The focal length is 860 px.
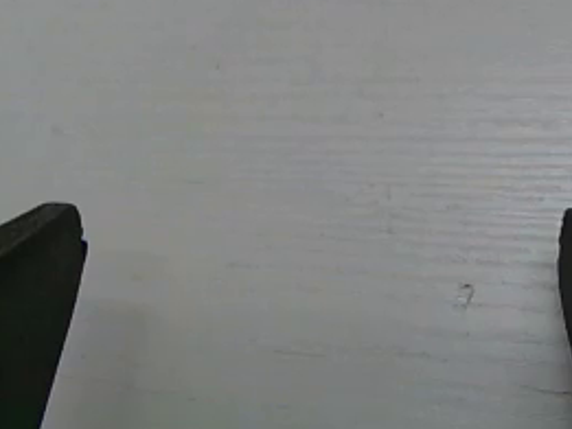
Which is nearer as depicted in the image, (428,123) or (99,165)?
(428,123)

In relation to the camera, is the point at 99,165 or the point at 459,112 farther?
the point at 99,165

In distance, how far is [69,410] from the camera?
0.18 m

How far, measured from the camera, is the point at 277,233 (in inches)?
6.98

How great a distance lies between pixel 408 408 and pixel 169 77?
0.295 ft

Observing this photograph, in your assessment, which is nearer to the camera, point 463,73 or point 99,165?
point 463,73

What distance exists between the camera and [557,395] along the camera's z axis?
0.500 feet

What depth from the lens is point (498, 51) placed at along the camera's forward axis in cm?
17.3

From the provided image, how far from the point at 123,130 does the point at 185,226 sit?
2.9 cm

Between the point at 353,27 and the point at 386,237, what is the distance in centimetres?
4.8

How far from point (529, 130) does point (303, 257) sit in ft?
0.17

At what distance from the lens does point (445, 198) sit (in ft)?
0.55

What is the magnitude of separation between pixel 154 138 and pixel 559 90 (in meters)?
0.09

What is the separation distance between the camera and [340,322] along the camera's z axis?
0.17 metres

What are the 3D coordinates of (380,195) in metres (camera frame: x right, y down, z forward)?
(0.019, -0.004, 0.173)

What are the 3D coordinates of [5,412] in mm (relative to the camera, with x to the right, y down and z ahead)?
(-38, 27, 124)

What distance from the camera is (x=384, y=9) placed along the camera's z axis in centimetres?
18.4

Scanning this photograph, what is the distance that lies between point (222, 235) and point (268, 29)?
0.157 feet

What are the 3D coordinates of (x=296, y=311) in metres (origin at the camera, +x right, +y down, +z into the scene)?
(0.002, 0.019, 0.171)

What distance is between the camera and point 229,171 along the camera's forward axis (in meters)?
0.18

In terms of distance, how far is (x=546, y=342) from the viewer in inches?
6.12
